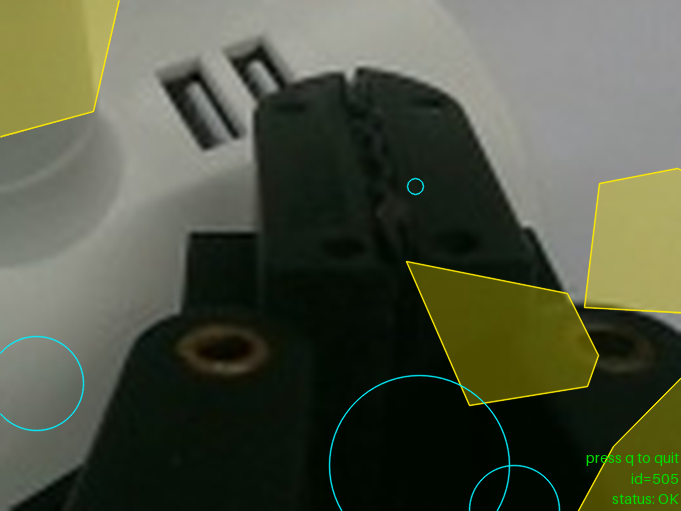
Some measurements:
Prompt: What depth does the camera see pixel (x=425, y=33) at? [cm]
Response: 13.6

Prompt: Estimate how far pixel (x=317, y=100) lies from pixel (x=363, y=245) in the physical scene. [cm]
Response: 2.4

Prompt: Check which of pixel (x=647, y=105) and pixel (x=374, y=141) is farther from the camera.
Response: pixel (x=647, y=105)

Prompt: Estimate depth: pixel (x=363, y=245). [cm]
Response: 8.0

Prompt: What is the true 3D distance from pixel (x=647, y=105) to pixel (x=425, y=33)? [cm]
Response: 5.0

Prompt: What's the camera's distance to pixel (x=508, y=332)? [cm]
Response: 7.8

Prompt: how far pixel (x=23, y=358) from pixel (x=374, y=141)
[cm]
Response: 4.2

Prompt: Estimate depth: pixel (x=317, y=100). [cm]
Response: 10.0

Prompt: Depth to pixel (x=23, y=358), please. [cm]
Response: 10.9

